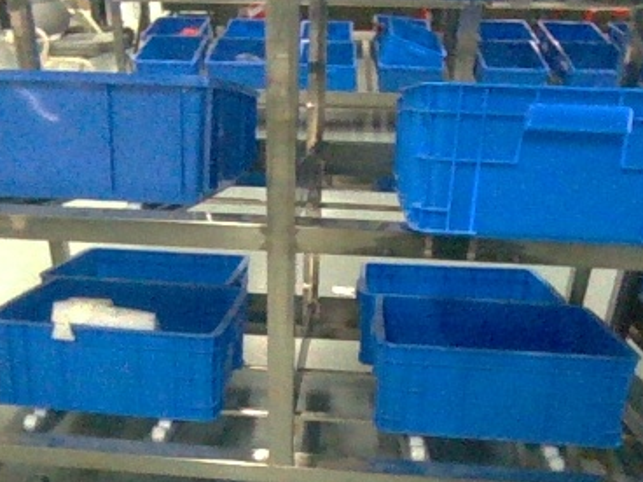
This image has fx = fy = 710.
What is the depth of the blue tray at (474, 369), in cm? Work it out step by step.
Real span ≈ 42.2 cm
Endpoints: (376, 362), (629, 380)
Span in the image = √((629 - 376)² + (380 - 362)²) = 254 px
Depth = focal length × real span / span in the image = 710 × 42.2 / 254 = 118.0 cm
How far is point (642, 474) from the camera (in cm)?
130.9
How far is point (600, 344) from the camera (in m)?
1.332
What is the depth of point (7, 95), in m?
0.970
